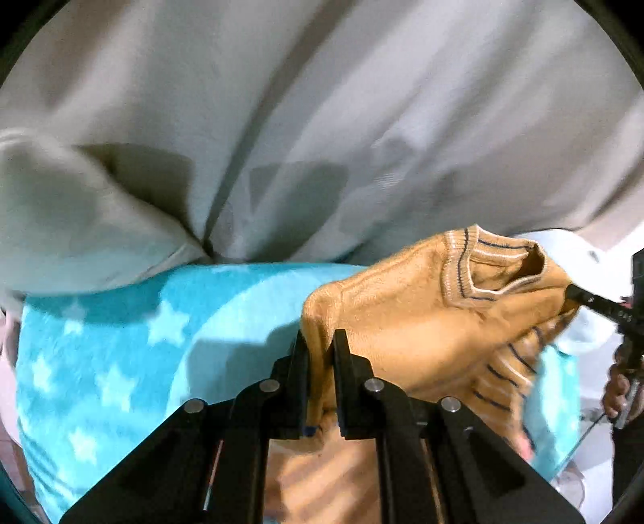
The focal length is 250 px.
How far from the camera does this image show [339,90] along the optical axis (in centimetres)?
14.2

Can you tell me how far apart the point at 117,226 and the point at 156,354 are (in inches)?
6.25

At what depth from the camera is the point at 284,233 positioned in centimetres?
30.5

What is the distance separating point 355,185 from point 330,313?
0.514ft

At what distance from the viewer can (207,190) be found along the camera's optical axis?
213 millimetres

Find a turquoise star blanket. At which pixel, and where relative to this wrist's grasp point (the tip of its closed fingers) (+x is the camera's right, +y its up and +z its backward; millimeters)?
(121, 347), offset (-225, -51, -72)

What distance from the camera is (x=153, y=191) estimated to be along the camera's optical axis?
0.203m

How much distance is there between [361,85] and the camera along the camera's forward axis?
13.8cm

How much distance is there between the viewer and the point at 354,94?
144 mm

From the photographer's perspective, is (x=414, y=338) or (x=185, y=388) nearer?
(x=414, y=338)

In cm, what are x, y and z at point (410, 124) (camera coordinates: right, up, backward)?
(7.4, 12.0, -16.8)

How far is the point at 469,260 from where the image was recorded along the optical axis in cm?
15.0

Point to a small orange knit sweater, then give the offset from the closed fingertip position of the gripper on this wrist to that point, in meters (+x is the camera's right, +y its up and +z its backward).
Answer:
(423,319), offset (0.065, 0.004, -0.015)

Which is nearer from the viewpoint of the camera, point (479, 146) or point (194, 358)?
point (479, 146)

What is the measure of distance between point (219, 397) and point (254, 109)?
0.255 metres

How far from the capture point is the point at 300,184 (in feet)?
0.728

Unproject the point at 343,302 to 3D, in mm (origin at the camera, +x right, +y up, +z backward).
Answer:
(12, -16, -128)

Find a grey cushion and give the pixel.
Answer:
[73,229]

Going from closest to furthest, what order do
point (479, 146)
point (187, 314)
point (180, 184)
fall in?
point (479, 146) → point (180, 184) → point (187, 314)

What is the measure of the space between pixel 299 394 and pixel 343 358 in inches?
0.98
